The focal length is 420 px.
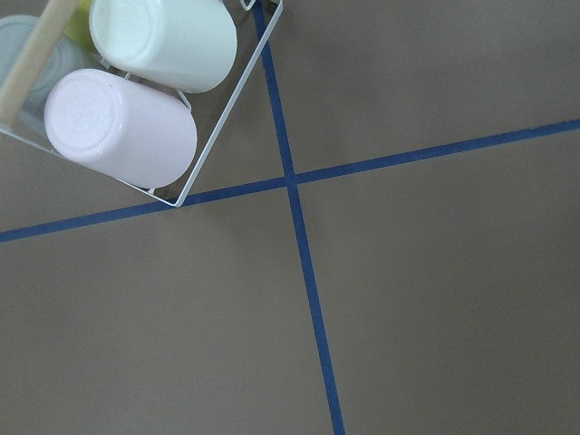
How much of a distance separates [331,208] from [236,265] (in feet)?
0.35

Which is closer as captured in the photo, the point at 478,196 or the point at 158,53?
the point at 158,53

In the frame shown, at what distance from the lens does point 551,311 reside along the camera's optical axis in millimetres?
388

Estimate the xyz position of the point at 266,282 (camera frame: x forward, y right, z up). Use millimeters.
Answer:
(403, -23, -60)

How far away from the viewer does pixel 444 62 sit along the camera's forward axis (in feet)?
1.34

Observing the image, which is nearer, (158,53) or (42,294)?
(158,53)

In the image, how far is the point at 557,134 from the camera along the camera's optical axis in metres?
0.40

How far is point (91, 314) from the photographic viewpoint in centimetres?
40.9

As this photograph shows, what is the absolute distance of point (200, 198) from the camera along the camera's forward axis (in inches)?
16.20

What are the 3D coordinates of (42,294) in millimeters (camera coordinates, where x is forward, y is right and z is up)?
(413, -244, -74)

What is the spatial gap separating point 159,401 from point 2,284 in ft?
0.64

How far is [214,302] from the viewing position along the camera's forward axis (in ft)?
1.33

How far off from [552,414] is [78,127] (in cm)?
45.3

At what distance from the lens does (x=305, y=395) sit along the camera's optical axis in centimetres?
39.4

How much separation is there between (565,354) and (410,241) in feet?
0.57

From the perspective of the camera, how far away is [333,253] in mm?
402

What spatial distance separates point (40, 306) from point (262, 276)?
0.22m

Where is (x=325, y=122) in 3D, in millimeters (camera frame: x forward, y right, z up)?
(410, 34, 94)

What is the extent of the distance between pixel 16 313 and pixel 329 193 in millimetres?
328

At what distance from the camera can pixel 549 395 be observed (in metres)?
0.38
